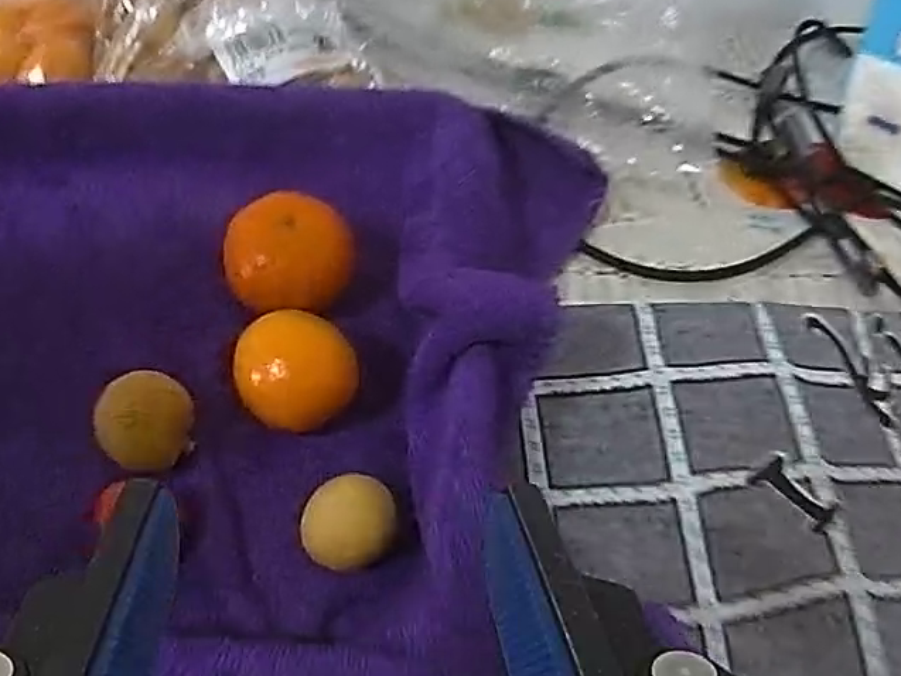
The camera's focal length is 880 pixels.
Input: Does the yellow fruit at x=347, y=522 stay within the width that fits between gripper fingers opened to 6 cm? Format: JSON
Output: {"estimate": true}
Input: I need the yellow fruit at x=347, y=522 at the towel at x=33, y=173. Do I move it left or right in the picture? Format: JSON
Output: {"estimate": "left"}
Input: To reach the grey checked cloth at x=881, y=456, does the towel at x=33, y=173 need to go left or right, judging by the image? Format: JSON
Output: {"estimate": "right"}
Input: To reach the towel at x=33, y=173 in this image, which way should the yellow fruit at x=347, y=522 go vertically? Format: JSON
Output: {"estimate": "up"}
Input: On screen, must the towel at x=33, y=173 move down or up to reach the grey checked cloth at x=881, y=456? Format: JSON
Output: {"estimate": "down"}
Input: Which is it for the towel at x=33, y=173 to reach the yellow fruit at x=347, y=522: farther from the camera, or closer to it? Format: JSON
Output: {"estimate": "closer"}
